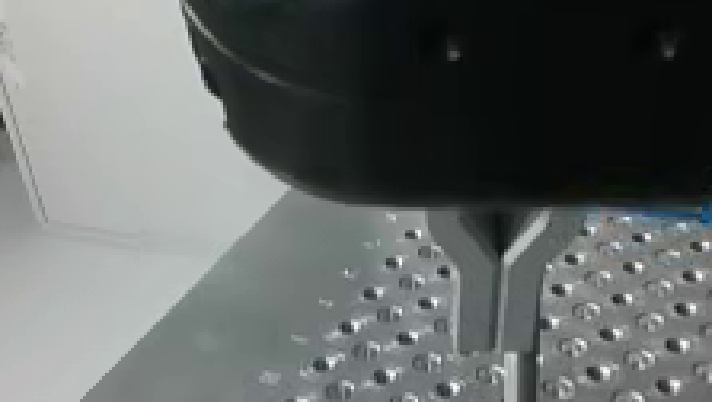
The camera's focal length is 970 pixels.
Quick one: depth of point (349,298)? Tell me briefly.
From the viewpoint of this photo, point (349,298) is 33 centimeters away.
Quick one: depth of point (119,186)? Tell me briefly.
From the viewpoint of this photo, point (119,186) is 168 centimeters away.
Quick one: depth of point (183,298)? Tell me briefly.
From the viewpoint of this photo, point (183,298) is 33 centimeters away.
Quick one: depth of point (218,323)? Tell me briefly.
From the viewpoint of this photo, point (218,323) is 32 centimeters away.
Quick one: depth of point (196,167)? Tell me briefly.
From the viewpoint of this photo, point (196,167) is 160 centimeters away.
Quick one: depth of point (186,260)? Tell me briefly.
From the viewpoint of this photo, point (186,260) is 170 centimeters away.
